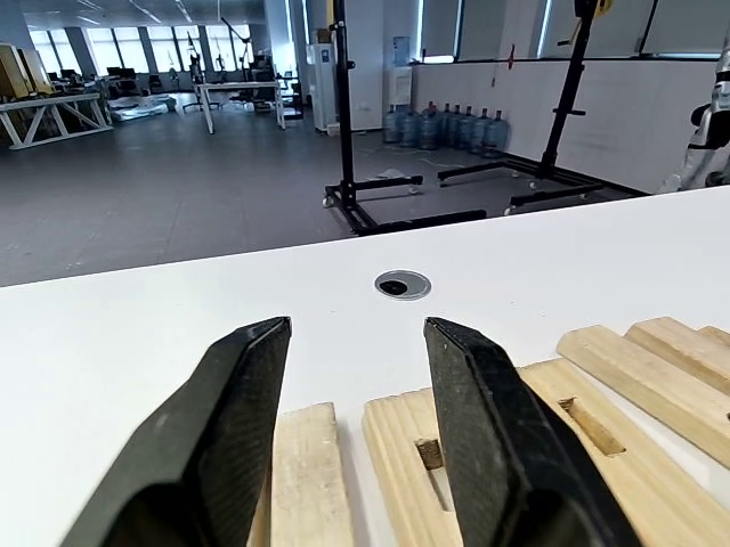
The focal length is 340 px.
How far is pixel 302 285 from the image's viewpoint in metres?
0.365

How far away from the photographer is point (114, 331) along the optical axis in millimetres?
309

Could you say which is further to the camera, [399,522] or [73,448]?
[73,448]

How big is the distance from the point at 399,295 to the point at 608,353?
17.7cm

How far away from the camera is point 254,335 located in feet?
0.266

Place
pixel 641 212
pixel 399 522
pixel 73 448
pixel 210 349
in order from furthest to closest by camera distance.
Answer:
1. pixel 641 212
2. pixel 73 448
3. pixel 399 522
4. pixel 210 349

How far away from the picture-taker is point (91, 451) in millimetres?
212

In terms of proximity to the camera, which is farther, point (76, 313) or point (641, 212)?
point (641, 212)

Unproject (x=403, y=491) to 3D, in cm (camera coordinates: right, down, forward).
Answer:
(1.8, 9.2, 16.4)

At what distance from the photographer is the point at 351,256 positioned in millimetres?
417

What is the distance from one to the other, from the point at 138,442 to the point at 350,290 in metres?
0.304

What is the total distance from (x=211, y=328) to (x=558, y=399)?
0.897ft

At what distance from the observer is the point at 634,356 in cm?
23.1

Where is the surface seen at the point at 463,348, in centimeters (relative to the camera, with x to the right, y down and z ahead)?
(2.2, 1.1, 7.6)

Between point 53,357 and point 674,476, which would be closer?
point 674,476

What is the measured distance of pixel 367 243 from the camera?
0.446 metres

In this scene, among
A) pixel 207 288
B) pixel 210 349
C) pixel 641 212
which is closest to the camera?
pixel 210 349

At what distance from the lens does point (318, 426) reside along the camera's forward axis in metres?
0.198

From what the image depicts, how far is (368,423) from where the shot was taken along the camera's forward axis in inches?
7.89

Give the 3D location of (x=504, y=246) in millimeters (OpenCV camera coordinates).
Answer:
(173, -63, 431)

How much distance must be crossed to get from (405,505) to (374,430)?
1.69 inches

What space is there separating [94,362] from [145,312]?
0.216ft

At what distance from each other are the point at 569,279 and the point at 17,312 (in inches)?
21.87
